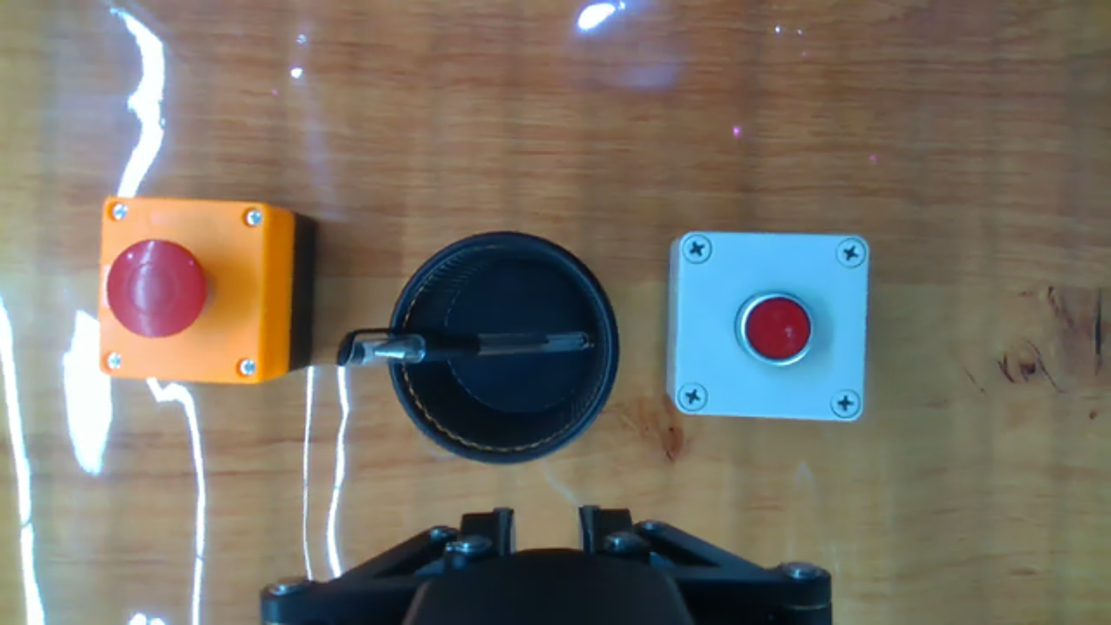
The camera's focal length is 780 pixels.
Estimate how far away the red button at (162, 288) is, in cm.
30.7
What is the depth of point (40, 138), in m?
0.401
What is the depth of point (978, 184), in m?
0.392
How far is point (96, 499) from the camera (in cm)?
40.4
